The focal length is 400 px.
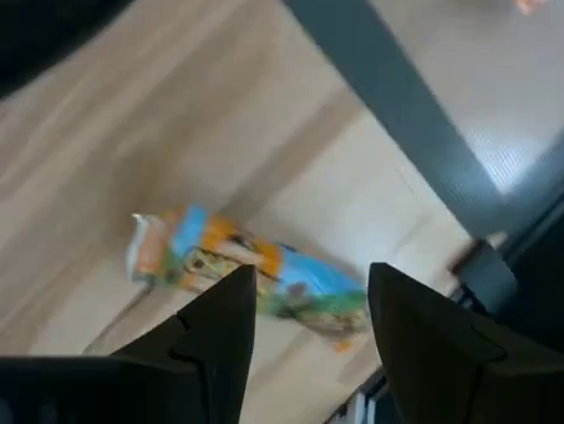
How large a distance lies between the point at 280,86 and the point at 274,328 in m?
0.118

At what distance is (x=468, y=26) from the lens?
18.2cm

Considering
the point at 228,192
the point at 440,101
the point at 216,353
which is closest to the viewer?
the point at 216,353

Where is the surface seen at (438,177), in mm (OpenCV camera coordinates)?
(82, -18, 210)

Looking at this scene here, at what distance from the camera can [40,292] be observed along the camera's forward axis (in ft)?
0.504

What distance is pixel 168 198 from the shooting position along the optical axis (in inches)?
6.27

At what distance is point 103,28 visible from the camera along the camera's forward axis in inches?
5.08

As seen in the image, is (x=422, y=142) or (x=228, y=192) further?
(x=422, y=142)

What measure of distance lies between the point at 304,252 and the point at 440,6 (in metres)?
0.124

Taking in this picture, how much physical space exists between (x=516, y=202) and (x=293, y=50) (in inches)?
6.75

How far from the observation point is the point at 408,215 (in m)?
0.212

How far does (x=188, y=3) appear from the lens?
13.6cm

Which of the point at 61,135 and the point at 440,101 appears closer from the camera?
the point at 61,135

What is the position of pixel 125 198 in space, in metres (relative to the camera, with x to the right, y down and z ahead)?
(-0.060, -0.005, 0.153)

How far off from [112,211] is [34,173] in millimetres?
29

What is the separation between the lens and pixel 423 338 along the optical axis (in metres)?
0.075

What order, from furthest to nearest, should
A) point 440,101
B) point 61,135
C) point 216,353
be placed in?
point 440,101 > point 61,135 > point 216,353

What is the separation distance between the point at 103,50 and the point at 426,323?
0.415ft

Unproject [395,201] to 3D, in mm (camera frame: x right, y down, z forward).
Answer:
(57, -5, 205)

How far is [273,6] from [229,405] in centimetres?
13.2

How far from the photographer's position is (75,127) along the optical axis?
137mm

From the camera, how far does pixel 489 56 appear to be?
0.193 m

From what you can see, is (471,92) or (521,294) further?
(521,294)
